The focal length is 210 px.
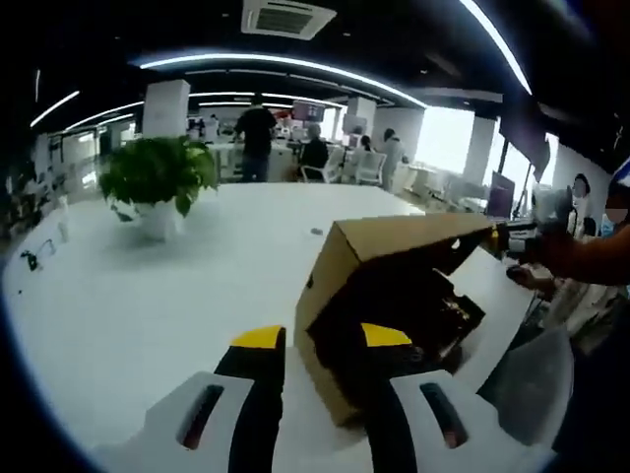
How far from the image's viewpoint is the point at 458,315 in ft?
0.964

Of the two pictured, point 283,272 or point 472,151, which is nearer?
point 283,272

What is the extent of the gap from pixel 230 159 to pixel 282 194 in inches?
98.60

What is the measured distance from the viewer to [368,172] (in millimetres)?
3203

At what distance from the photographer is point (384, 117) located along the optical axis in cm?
564.1

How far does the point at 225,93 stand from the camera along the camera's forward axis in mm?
4556

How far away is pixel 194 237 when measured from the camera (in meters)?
0.513

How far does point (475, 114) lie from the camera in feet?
11.262

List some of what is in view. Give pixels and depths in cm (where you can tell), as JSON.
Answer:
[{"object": "white table", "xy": [148, 296]}, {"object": "potted plant", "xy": [157, 182], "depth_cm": 36.1}, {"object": "mesh chair", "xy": [532, 394]}, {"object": "brown cardboard shoe box", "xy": [325, 379], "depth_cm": 20.4}]

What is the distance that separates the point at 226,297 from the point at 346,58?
488.6 cm

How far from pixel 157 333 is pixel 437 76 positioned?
203.30 inches

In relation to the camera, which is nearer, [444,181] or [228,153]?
[228,153]

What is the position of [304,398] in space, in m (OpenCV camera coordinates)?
(-0.024, 0.220, 0.215)

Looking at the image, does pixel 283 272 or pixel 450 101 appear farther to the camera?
pixel 450 101

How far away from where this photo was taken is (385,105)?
18.133ft

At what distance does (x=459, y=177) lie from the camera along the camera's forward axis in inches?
152.30

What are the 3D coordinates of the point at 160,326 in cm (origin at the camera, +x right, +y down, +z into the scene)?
(-28.0, 15.9, 25.2)

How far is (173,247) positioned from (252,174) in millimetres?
2555
